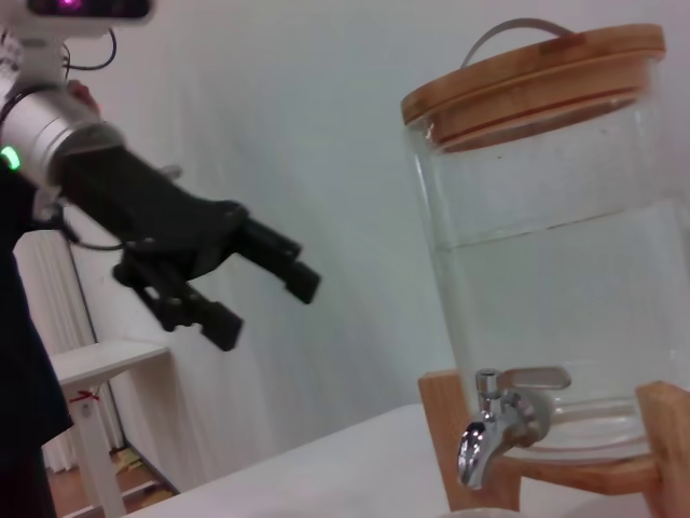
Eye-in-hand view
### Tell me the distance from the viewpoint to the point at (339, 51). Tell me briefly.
From where the picture was taken, the point at (339, 51) is about 0.873 m away.

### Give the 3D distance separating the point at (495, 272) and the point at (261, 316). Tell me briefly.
Measured in 3D, the distance from the point at (495, 272) to the point at (261, 316) is 1.005 m.

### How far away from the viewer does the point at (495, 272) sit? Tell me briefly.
In camera coordinates, the point at (495, 272) has a depth of 0.365 m.

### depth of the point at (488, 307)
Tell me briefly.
Measured from the camera, the point at (488, 307) is 0.369 m away.

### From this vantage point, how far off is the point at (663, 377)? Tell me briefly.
The z-distance from the camera to the point at (663, 377) is 0.345 m.

